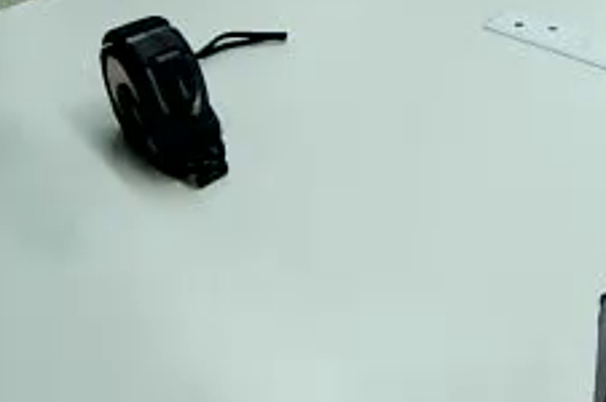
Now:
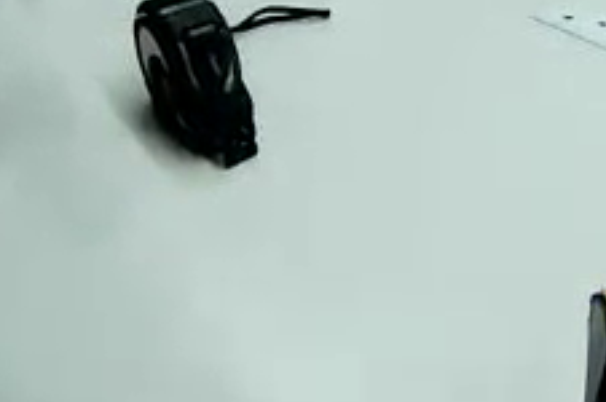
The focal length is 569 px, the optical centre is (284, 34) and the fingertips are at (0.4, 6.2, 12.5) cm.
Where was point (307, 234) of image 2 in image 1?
[281, 244]
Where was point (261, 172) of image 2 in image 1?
[233, 190]
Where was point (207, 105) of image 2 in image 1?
[177, 129]
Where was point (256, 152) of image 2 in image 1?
[226, 171]
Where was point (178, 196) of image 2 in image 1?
[152, 217]
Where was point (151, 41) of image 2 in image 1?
[119, 69]
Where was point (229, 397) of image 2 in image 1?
out of view
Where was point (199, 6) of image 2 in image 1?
[164, 33]
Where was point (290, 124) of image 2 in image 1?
[258, 144]
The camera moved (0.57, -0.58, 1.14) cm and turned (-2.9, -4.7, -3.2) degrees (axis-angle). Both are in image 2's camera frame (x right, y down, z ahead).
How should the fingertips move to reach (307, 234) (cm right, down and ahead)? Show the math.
Match in image 1: (281, 244)
Lens distortion: too large to triangulate
Depth by eye ≈ 27.7 cm
Right of the camera ≈ 1.2 cm
Down from the camera ≈ 10.2 cm
Offset = (right, down, depth) - fingertips = (1.2, 10.2, 27.7) - (0.4, 6.2, 12.5) = (0.8, 4.0, 15.2) cm
Would the fingertips close on that exact spot? no
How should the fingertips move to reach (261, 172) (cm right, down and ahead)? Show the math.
Match in image 1: (233, 190)
Lens distortion: too large to triangulate
Depth by eye ≈ 32.1 cm
Right of the camera ≈ -1.3 cm
Down from the camera ≈ 8.0 cm
Offset = (right, down, depth) - fingertips = (-1.3, 8.0, 32.1) - (0.4, 6.2, 12.5) = (-1.7, 1.8, 19.6) cm
Would the fingertips close on that exact spot? no
